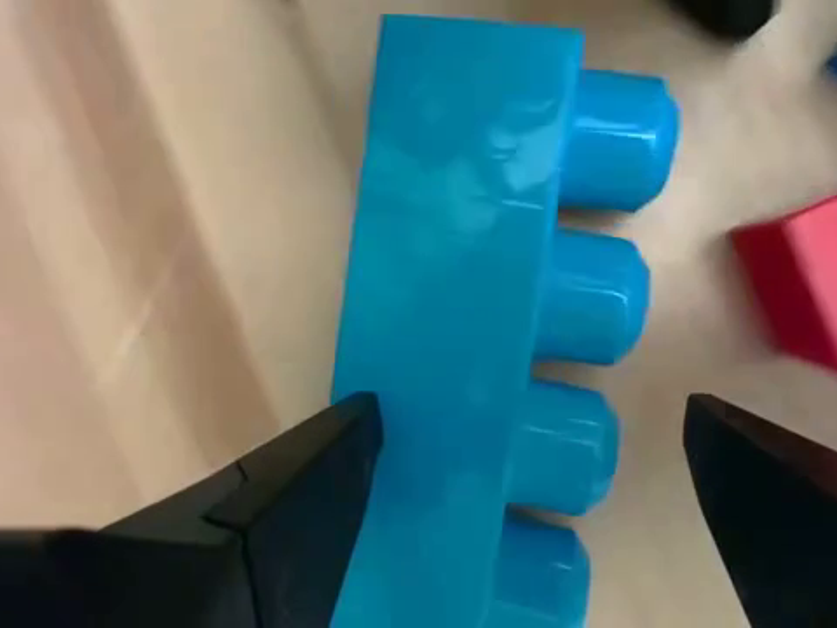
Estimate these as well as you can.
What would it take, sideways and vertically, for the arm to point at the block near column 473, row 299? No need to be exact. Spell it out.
one centimetre to the left, then two centimetres up
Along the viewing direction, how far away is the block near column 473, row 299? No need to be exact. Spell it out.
eleven centimetres
